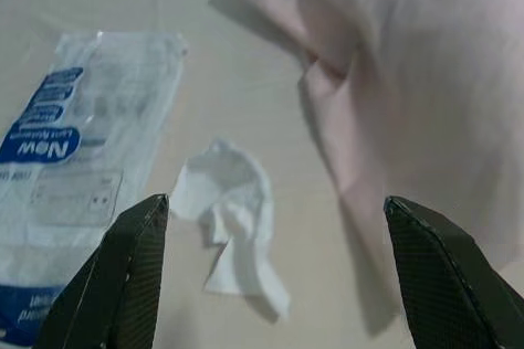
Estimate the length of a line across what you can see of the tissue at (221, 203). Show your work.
True size: about 11.4 cm
Endpoints: (211, 145), (237, 295)
Size in pixels = sqrt((237 - 211)^2 + (295 - 145)^2) = 152 px
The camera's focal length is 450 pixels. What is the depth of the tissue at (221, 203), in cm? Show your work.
Depth = focal length * true size / size in pixels = 450 * 11.4 / 152 = 33.8 cm
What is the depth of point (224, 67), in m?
0.455
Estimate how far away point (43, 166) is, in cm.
40.2
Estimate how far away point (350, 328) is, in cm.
30.4
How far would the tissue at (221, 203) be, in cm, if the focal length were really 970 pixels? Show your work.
Depth = focal length * true size / size in pixels = 970 * 11.4 / 152 = 72.8 cm
